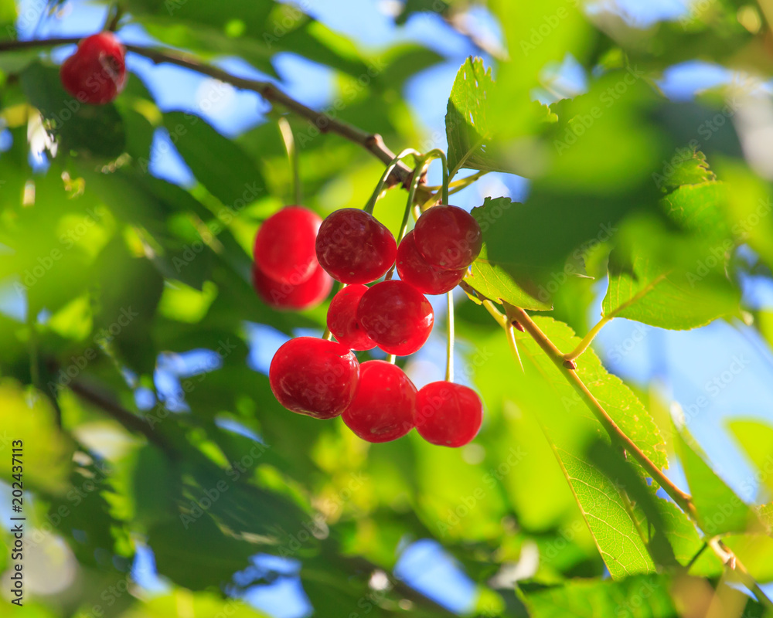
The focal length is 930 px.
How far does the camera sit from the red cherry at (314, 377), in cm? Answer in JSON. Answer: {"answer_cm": 20.5}
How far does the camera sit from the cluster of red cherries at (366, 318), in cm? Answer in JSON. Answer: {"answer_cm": 19.8}
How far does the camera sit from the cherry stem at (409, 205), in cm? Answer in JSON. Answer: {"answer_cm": 19.8}
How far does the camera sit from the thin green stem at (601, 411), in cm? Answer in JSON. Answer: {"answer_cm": 20.1}
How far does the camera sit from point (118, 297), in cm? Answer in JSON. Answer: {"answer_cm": 27.9}
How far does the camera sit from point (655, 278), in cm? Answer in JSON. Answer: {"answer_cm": 19.9}
